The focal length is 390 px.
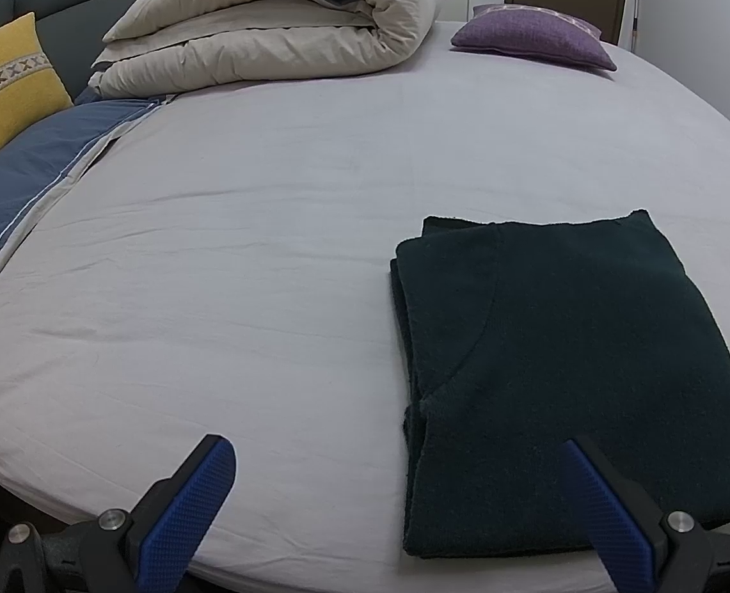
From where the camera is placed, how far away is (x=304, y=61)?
2.214 feet

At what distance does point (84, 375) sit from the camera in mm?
269

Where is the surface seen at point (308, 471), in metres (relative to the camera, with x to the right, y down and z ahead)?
(-0.035, 0.102, 0.212)

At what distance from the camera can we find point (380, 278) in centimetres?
31.1

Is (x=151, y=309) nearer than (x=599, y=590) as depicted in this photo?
No

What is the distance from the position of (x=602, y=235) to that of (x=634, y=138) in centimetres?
35.8

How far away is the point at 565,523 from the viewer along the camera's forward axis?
0.484 feet

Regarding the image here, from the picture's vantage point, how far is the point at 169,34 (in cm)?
70.0

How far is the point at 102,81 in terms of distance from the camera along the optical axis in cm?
73.6

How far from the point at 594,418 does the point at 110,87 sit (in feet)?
3.747

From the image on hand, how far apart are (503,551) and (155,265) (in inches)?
14.77

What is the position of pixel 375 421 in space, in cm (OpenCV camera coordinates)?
(0.6, 7.6, 23.0)

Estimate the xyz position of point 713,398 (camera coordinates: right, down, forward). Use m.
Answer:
(0.214, 0.060, 0.164)

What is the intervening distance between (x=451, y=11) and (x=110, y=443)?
2.306 m

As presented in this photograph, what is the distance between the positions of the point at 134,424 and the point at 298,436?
0.127 metres

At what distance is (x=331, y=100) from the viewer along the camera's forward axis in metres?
0.603

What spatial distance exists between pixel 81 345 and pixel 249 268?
180mm

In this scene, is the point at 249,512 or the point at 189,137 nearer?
the point at 249,512

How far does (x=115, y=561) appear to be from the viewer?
5.0 cm

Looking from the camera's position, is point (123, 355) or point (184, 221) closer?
point (123, 355)

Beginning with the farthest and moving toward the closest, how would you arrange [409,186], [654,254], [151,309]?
[409,186] → [151,309] → [654,254]

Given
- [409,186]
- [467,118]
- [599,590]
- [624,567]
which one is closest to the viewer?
[624,567]

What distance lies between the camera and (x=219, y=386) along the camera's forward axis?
255 millimetres
